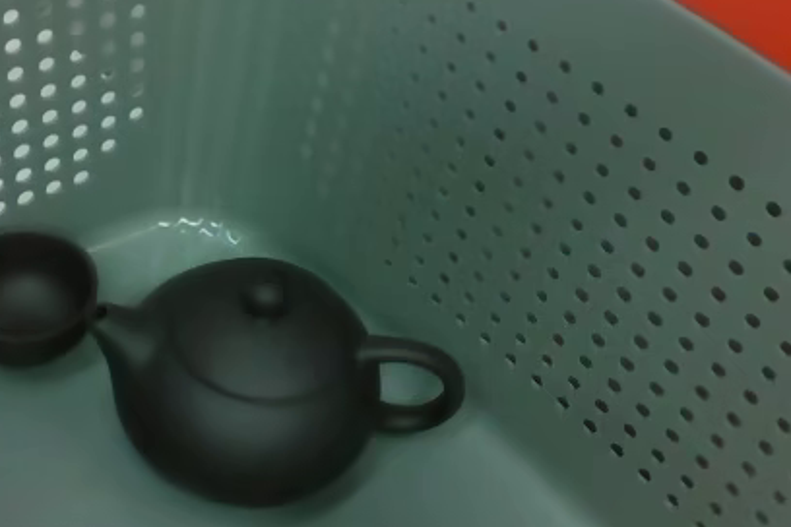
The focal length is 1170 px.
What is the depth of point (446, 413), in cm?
37.2
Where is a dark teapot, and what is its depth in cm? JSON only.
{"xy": [245, 380], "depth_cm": 34.1}
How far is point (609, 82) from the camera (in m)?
0.290
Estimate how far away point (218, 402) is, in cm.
33.9
